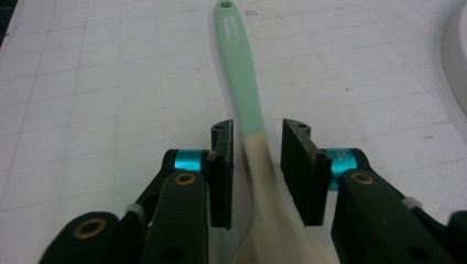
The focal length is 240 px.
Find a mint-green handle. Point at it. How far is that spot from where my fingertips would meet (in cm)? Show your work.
Where the fingertips would meet: at (251, 150), depth ≈ 11.2 cm
Mint-green handle: at (232, 40), depth ≈ 14.5 cm
Forward = object depth - fingertip depth = 14.5 - 11.2 = 3.3 cm
Right of the fingertips ≈ -0.9 cm
Down from the fingertips ≈ -6.5 cm
Distance = √(forward² + right² + down²) = √(3.3² + (-0.9)² + (-6.5)²) = 7.3 cm
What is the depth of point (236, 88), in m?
0.128
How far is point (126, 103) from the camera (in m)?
0.127
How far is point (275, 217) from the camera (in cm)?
8.8
